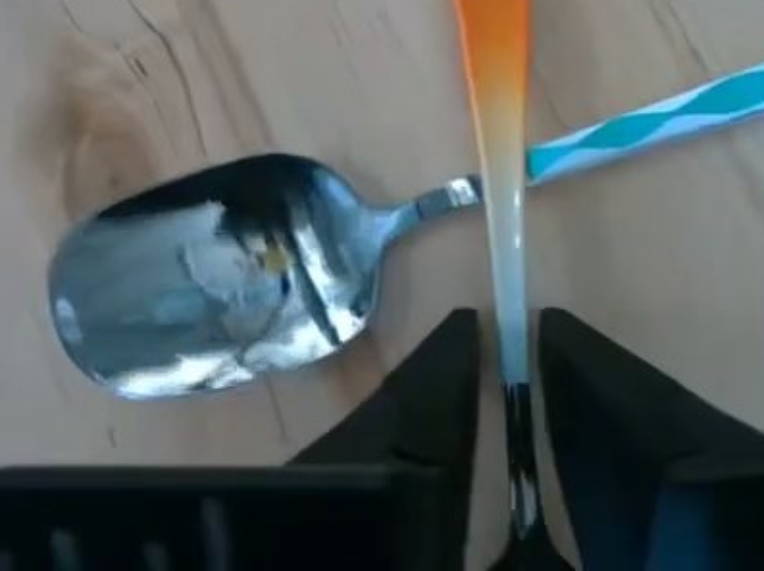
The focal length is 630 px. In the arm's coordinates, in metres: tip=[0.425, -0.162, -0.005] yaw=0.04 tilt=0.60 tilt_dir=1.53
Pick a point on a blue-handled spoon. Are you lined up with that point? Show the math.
Blue-handled spoon: pixel (472, 195)
Where the gripper would land if it went straight down: (513, 339)
Gap right in the picture ≈ -0.008 m
Gap up in the picture ≈ 0.023 m
Picture right, in the arm's axes = (cos(yaw), sin(yaw)) = (cos(0.04), sin(0.04)) = (0.999, 0.040)
Picture up, in the arm's axes = (-sin(yaw), cos(yaw)) = (-0.040, 0.999)
Move = gap right × picture right + gap up × picture up = -0.008 × (0.999, 0.040) + 0.023 × (-0.040, 0.999) = (-0.009, 0.023) m
Target = tip + move = (0.425, -0.162) + (-0.009, 0.023) = (0.416, -0.139) m
Distance to move = √((-0.009)² + 0.023²) = 0.025 m
Lined up (within 0.02 m)? 0.025 ≥ 0.02, so no
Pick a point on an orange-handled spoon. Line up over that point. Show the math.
Orange-handled spoon: pixel (483, 108)
Where the gripper would land if it went straight down: (513, 339)
Gap right in the picture ≈ -0.007 m
Gap up in the picture ≈ 0.037 m
Picture right, in the arm's axes = (cos(yaw), sin(yaw)) = (cos(0.04), sin(0.04)) = (0.999, 0.040)
Picture up, in the arm's axes = (-sin(yaw), cos(yaw)) = (-0.040, 0.999)
Move = gap right × picture right + gap up × picture up = -0.007 × (0.999, 0.040) + 0.037 × (-0.040, 0.999) = (-0.008, 0.037) m
Target = tip + move = (0.425, -0.162) + (-0.008, 0.037) = (0.417, -0.125) m
Distance to move = √((-0.008)² + 0.037²) = 0.038 m
Lined up before moving (within 0.02 m)? 0.038 ≥ 0.02, so no
